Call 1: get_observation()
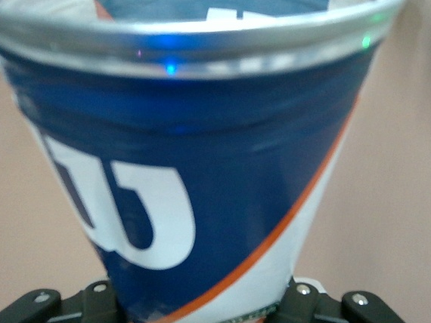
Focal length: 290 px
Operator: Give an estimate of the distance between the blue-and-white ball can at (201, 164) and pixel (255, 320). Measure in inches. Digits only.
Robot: 2.2
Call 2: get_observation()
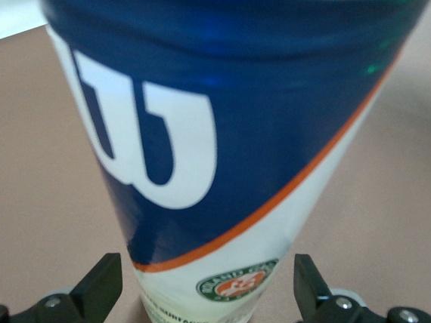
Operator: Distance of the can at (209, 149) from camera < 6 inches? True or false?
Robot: true
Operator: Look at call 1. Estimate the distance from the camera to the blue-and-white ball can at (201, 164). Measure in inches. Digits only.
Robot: 3.2
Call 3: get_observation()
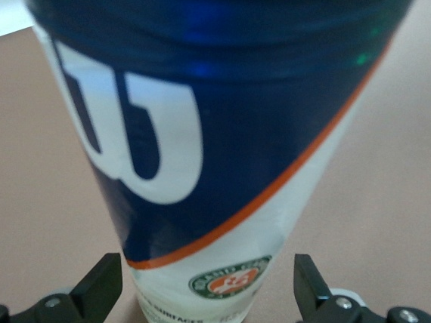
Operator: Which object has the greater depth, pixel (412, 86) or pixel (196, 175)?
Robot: pixel (412, 86)
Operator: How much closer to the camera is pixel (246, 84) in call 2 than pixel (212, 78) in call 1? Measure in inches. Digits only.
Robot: 2.1
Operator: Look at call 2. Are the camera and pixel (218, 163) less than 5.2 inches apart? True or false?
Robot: true
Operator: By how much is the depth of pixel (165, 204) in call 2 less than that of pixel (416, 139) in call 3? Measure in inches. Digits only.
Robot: 9.3
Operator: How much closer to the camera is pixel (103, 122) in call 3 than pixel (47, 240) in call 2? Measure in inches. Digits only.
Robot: 5.2
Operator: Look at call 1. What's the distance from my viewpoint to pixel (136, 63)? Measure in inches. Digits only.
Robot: 4.7
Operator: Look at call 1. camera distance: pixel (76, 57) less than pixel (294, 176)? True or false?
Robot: true
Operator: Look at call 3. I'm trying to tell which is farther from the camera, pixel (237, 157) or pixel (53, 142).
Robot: pixel (53, 142)
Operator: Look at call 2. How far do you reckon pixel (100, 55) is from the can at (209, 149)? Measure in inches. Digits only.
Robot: 1.5
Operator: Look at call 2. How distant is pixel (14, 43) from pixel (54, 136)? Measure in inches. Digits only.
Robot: 7.9
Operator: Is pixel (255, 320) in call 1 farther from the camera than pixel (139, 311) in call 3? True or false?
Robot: false
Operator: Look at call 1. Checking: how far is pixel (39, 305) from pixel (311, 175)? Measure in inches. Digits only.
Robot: 6.0
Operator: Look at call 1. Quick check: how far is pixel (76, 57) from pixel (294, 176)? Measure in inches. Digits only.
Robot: 6.3
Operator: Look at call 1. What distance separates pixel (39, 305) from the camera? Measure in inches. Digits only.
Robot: 4.1
